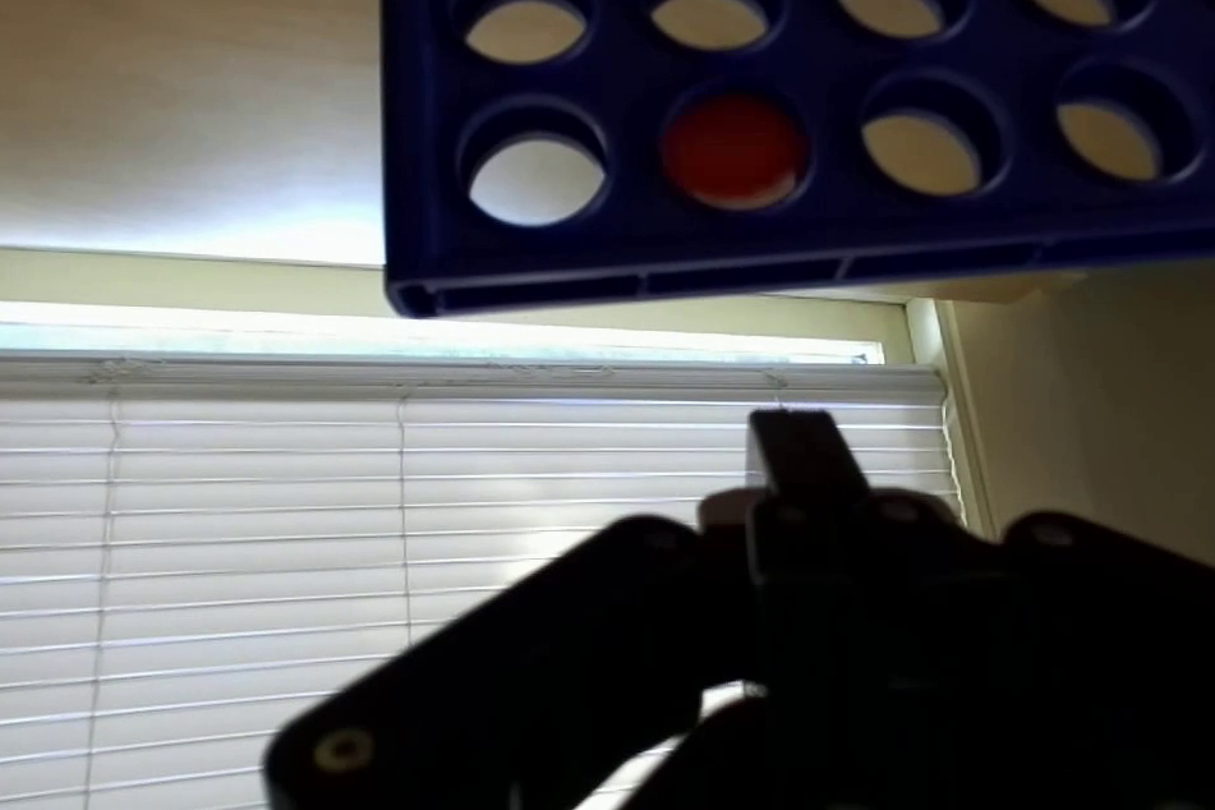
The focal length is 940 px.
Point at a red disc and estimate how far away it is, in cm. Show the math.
Pixel: (736, 151)
Edges: (659, 152), (806, 152)
Size in pixels = 806 - 659 = 147 px
Physical size ≈ 2.5 cm
Depth = focal length · physical size / size in pixels = 940 · 2.5 / 147 = 16.0 cm
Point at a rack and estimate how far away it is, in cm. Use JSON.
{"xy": [624, 235], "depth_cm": 15.3}
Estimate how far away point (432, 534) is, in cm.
70.3
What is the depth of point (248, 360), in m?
0.699
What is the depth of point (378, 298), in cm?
75.9
